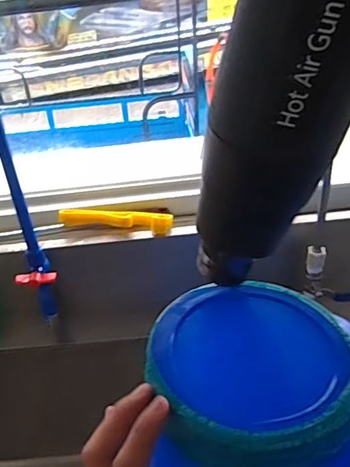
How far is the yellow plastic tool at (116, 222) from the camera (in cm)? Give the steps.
Edge pixels: (58, 216), (173, 225)
True span across the view ≈ 20.5 cm
Span in the image = √((173 − 58)² + (225 − 216)²) = 115 px
Focal length ≈ 470 px
Distance from the camera = focal length × true span / span in the image = 470 × 20.5 / 115 = 83.8 cm
